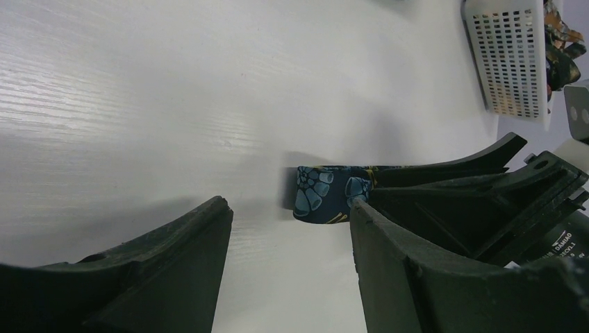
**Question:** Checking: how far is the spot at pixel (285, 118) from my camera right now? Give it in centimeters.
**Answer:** Roughly 21.6cm.

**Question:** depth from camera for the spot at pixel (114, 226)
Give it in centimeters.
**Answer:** Roughly 14.1cm.

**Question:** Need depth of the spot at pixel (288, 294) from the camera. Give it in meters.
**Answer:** Roughly 0.231m.

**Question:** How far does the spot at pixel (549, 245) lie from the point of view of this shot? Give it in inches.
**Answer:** Roughly 8.0in.

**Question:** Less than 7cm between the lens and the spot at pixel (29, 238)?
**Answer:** No.

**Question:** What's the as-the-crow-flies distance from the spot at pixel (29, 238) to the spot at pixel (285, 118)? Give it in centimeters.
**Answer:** Roughly 15.2cm.

